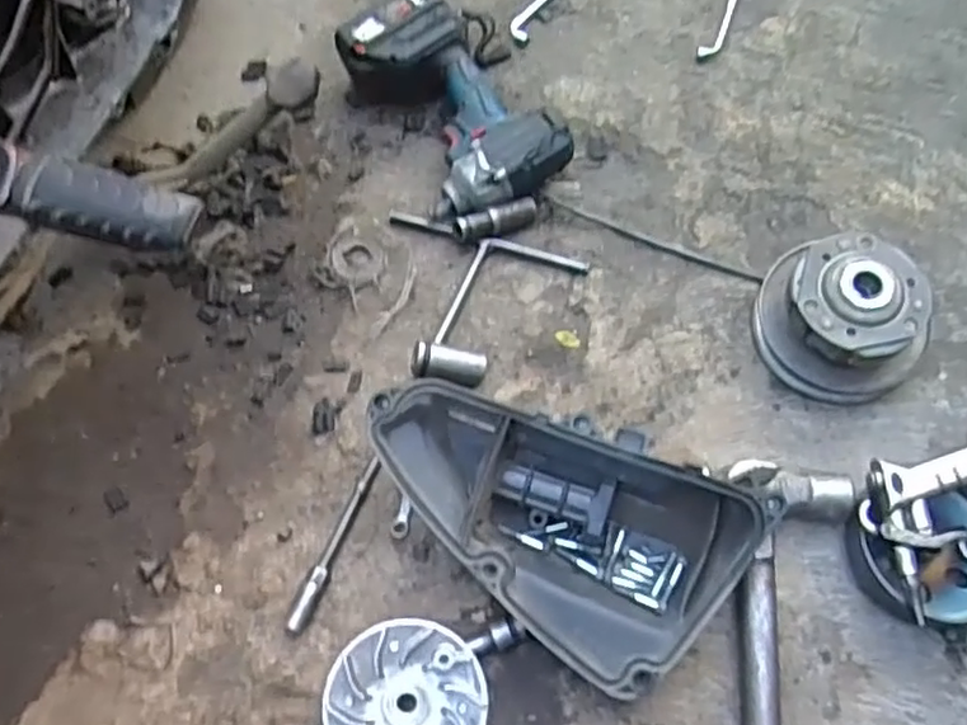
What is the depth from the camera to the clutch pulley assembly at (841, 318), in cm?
67.2
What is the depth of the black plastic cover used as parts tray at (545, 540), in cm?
59.7
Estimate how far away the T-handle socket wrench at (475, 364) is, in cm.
69.7
